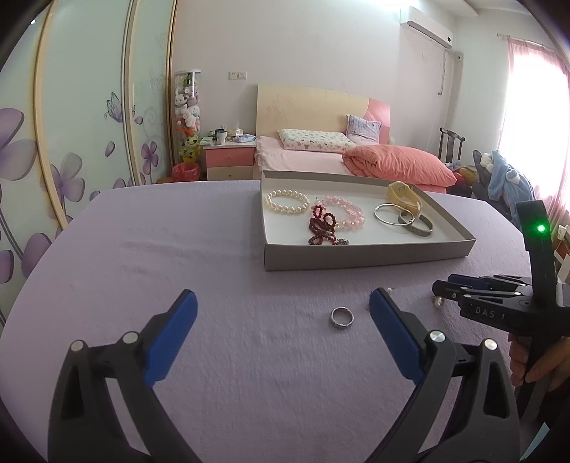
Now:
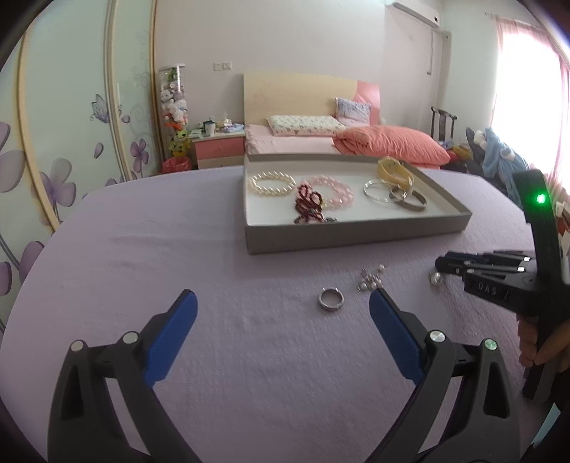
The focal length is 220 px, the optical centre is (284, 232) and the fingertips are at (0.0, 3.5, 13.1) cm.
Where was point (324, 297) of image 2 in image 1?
[335, 315]
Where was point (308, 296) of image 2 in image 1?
[320, 314]
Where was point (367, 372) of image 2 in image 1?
[372, 386]
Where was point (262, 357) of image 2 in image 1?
[277, 371]
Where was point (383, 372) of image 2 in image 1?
[386, 387]
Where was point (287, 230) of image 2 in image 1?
[302, 250]
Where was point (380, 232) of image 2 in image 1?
[389, 255]
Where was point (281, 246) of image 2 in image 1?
[297, 265]
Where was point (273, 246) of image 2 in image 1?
[289, 264]
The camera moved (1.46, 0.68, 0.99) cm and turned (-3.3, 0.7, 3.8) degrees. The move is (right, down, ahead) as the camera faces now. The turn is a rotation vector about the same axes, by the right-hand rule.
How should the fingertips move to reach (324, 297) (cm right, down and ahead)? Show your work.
Same point in image 1: (335, 315)
Lens distortion: too large to triangulate
Estimated depth ≈ 17.7 cm
Right of the camera ≈ 3.4 cm
Down from the camera ≈ 5.4 cm
From the fingertips = (right, down, depth) - fingertips = (3.4, 5.4, 17.7) - (0.0, 3.5, 13.1) = (3.4, 1.9, 4.6) cm
If I closed now, would that point be between the fingertips? no
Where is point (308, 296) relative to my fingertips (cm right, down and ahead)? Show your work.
Same point in image 1: (320, 314)
Lens distortion: too large to triangulate
Estimated depth ≈ 17.9 cm
Right of the camera ≈ 2.0 cm
Down from the camera ≈ 5.4 cm
From the fingertips = (right, down, depth) - fingertips = (2.0, 5.4, 17.9) - (0.0, 3.5, 13.1) = (2.0, 1.9, 4.8) cm
If I closed now, would that point be between the fingertips? no
